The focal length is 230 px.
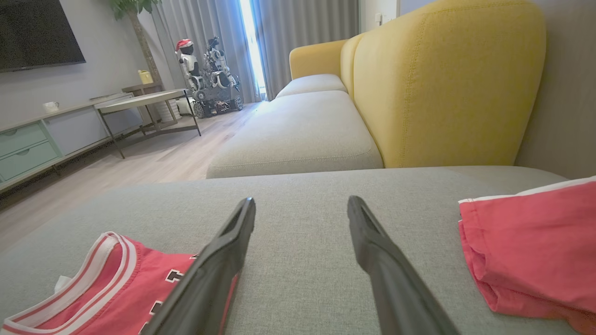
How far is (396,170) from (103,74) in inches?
131.36

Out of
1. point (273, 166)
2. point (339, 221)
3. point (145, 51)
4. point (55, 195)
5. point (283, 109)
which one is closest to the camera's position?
point (339, 221)

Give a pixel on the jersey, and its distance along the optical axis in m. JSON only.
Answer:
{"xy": [107, 288], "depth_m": 0.238}

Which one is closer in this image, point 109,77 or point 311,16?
point 109,77

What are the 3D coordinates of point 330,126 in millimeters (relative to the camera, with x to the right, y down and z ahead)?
(117, -219, 841)

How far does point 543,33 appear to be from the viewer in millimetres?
428

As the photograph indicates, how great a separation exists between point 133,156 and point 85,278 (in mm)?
2265

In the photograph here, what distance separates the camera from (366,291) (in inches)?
9.32

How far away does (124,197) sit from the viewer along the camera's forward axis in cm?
53.4

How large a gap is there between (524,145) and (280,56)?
3.619m

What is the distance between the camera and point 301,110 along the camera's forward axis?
43.72 inches

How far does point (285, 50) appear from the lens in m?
3.464

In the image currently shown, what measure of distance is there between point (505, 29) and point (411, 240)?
489 millimetres

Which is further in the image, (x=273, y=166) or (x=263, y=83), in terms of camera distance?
(x=263, y=83)

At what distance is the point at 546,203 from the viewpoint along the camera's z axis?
0.790ft

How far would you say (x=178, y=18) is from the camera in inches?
131.28

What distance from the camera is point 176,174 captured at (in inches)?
62.53

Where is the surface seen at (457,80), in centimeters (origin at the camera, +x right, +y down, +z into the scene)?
(34.0, -22.6, 48.0)
